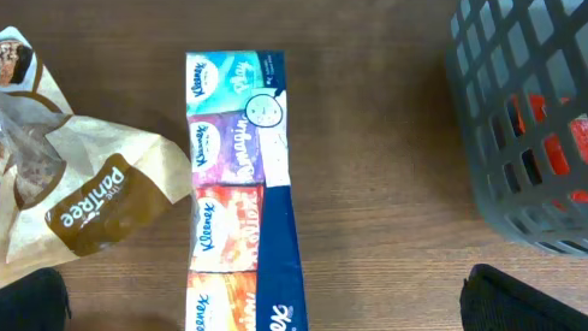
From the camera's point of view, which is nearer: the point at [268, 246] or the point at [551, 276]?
the point at [268, 246]
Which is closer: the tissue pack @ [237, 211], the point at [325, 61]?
the tissue pack @ [237, 211]
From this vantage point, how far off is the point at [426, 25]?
38.1 cm
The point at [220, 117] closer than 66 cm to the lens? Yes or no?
yes
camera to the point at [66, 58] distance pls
34.5 cm
